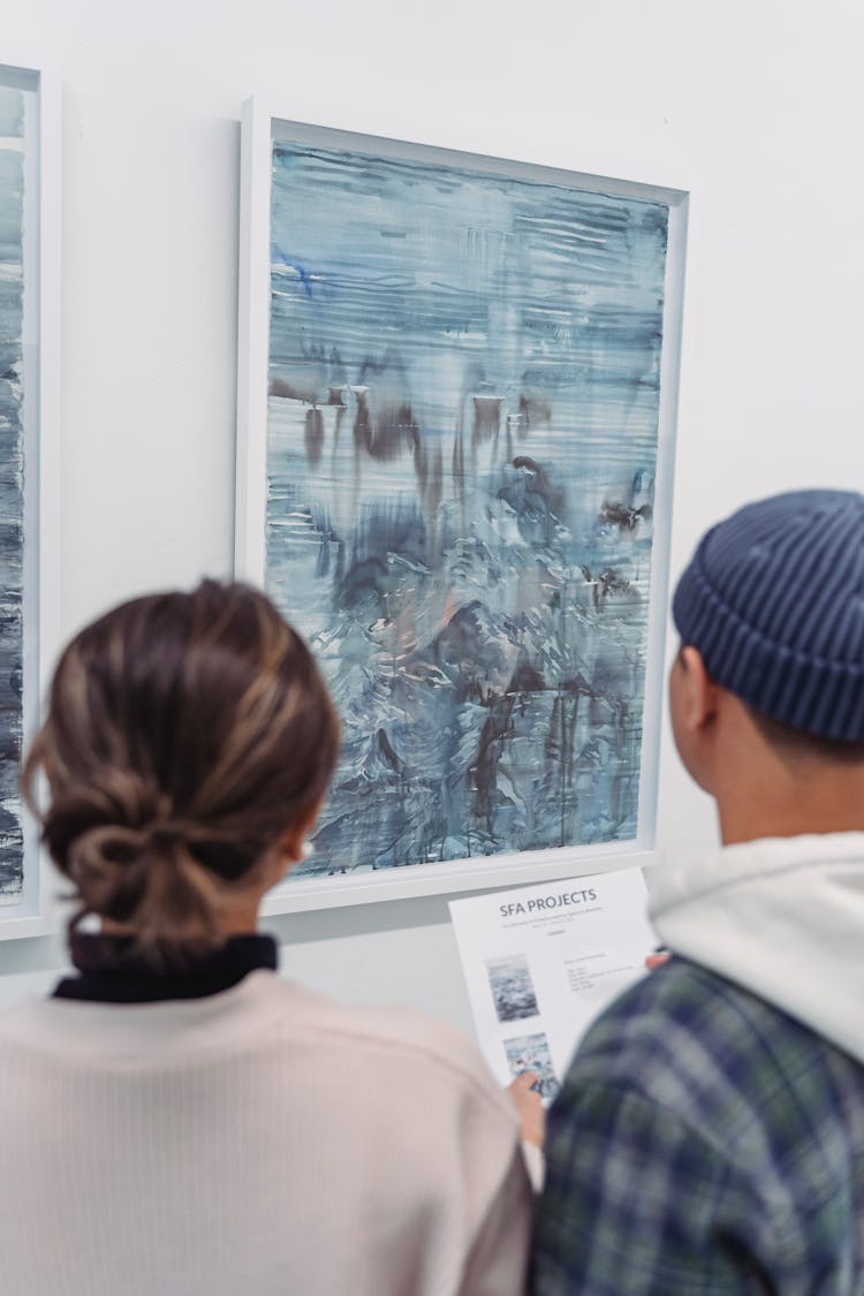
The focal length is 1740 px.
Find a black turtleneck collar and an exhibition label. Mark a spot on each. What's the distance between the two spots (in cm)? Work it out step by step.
Black turtleneck collar: at (167, 980), depth ≈ 122.0 cm
Exhibition label: at (548, 967), depth ≈ 177.2 cm
Offset in the image plane ≈ 31.8 cm
Depth offset = 177.2 - 122.0 = 55.2 cm
Distance = √(offset in the image plane² + depth offset²) = √(31.8² + 55.2²) = 63.7 cm
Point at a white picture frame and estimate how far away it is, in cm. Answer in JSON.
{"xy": [254, 500], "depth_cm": 192.6}
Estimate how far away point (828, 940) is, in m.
1.24
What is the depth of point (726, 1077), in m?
1.22
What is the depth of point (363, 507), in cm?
200.1
